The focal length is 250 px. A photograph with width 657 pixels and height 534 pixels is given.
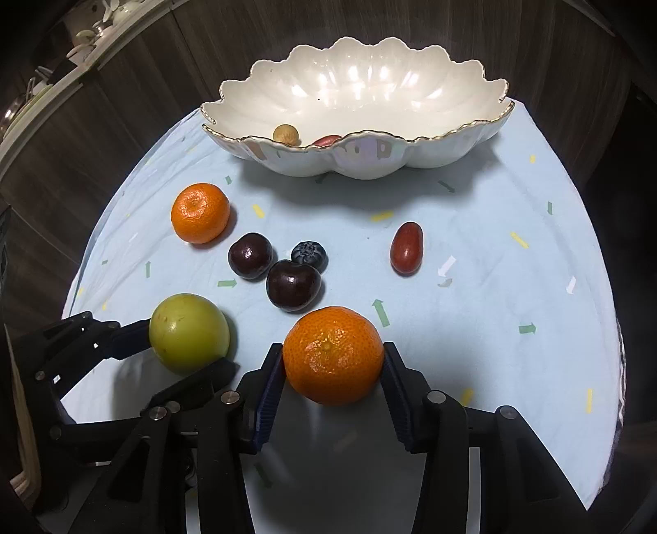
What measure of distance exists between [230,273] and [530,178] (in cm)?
25.6

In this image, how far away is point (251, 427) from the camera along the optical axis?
6.5 cm

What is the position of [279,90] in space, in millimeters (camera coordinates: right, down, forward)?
(-64, -235, 239)

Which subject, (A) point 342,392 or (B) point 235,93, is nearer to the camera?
(A) point 342,392

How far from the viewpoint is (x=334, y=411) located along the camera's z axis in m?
0.116

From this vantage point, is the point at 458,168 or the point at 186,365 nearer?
the point at 186,365

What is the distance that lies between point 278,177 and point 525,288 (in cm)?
20.4

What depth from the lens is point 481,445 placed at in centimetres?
6.0

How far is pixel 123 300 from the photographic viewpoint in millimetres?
169

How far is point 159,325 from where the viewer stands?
10.7cm

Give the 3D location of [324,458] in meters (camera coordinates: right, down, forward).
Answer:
(-0.004, 0.088, 0.105)

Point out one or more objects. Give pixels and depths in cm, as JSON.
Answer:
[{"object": "small tan fruit", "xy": [285, 134], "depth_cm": 19.1}, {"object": "white scalloped bowl", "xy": [369, 158], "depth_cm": 12.3}, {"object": "mandarin", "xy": [332, 341], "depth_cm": 9.9}]

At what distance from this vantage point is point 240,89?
20.8 cm

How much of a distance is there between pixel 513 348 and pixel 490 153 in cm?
17.2

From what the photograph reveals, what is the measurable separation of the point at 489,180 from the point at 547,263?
3.18 inches

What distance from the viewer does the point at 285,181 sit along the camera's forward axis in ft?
0.640

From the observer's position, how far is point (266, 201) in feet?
0.618

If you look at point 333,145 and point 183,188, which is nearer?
point 333,145
